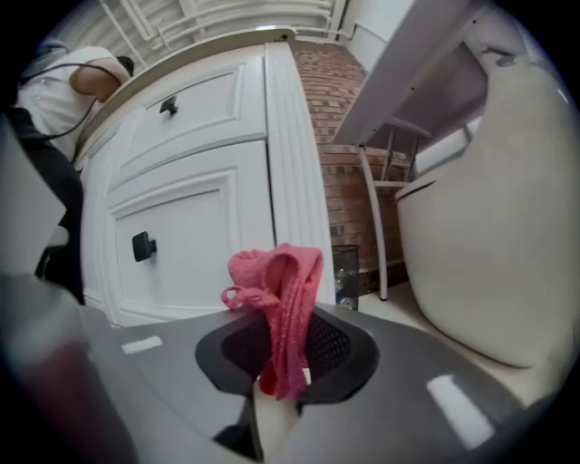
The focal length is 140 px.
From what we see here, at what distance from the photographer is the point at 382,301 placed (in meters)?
0.53

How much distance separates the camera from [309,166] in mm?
129

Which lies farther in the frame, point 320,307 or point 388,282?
point 388,282

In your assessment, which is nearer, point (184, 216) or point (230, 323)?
point (230, 323)

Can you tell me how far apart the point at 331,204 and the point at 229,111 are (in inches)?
22.68

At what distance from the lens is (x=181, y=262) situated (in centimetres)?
12.4

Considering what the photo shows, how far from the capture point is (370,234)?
0.64m

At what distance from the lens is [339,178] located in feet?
2.12

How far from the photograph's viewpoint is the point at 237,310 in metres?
0.08

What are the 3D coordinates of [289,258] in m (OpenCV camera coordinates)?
(-0.001, 0.017, 0.085)

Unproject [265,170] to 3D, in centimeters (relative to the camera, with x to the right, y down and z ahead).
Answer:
(-2.5, -6.0, 12.7)

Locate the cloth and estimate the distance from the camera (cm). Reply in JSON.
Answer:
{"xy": [275, 283], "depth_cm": 8.5}

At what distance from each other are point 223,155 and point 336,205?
59.4 centimetres

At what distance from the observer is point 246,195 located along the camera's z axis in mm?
125

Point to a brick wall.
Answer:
(328, 98)

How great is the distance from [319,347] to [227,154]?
0.612ft

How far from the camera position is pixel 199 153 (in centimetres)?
12.4

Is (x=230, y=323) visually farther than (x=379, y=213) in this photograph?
No

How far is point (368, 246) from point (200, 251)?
27.92 inches

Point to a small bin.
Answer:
[345,272]
